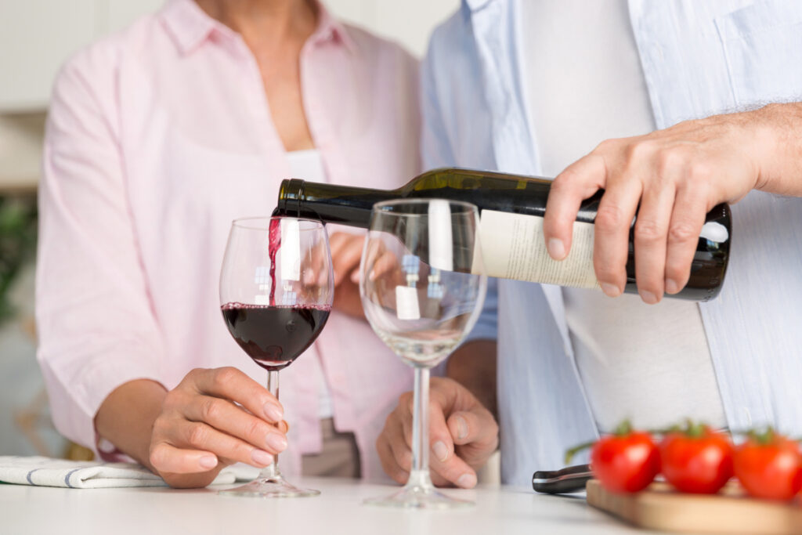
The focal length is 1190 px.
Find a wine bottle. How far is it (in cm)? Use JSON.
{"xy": [514, 225], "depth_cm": 84.8}
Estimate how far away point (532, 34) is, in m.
1.164
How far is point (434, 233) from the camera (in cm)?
72.7
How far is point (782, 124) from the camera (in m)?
0.851
